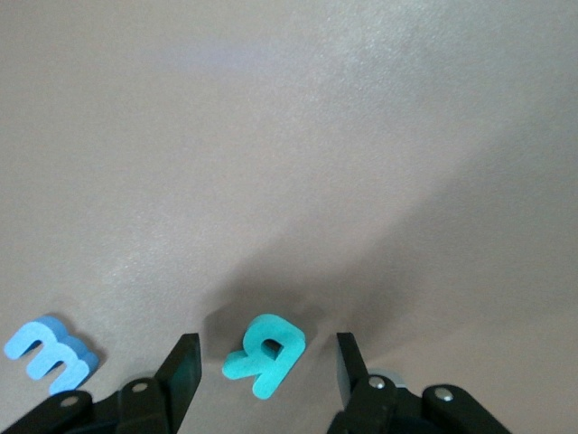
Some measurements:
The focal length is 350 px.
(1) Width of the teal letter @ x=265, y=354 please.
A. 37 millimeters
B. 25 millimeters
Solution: B.
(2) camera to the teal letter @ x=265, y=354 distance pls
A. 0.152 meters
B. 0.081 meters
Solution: A.
